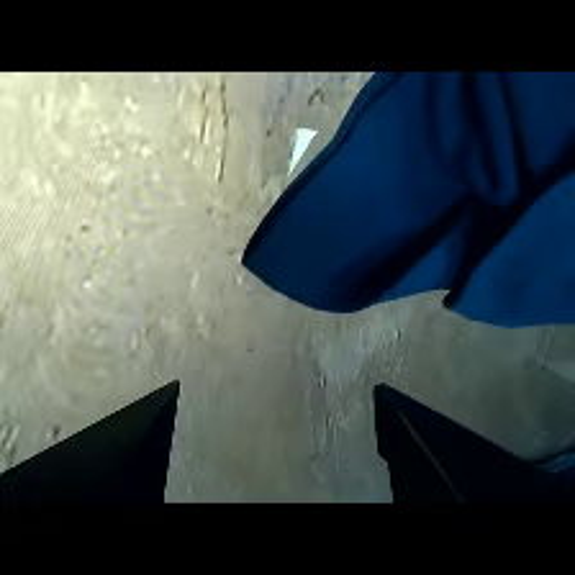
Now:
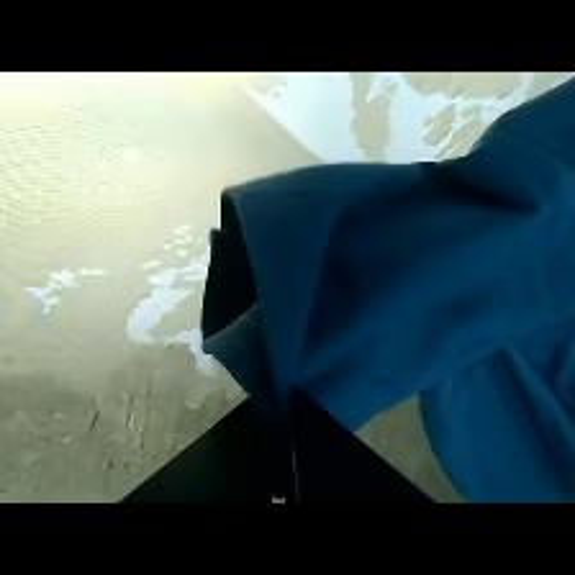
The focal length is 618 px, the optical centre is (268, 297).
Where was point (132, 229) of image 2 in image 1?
out of view
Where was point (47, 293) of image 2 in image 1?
out of view
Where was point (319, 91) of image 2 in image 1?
out of view
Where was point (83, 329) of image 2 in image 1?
out of view
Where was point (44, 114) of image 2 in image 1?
out of view
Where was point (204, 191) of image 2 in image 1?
out of view
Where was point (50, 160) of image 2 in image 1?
out of view
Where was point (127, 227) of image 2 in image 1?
out of view
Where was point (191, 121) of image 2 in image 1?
out of view
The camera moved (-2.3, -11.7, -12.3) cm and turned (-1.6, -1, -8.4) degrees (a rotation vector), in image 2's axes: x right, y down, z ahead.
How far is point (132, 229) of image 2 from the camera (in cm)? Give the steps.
In image 1: out of view, so can't triangulate
Depth by eye ≈ 21.5 cm
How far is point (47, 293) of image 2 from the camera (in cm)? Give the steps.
In image 1: out of view, so can't triangulate
Depth by eye ≈ 21.3 cm
